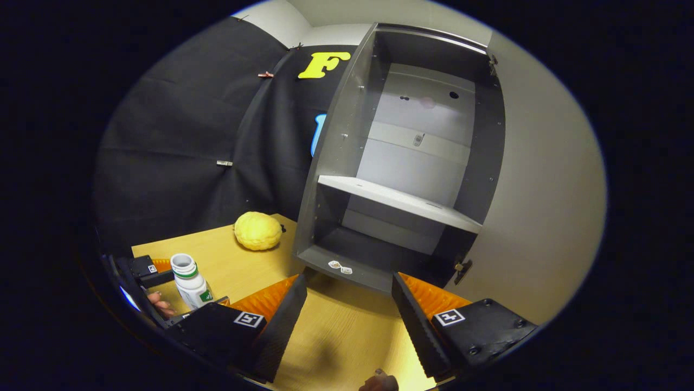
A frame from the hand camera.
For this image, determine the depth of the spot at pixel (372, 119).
53.1 centimeters

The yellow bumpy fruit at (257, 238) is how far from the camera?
47.9 centimeters

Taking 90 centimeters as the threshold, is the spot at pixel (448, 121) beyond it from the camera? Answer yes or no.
no

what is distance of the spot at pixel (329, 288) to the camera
43.8 centimeters

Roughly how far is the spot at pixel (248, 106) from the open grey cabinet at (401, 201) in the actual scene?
111.0 centimeters

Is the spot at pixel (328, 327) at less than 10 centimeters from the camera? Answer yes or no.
no

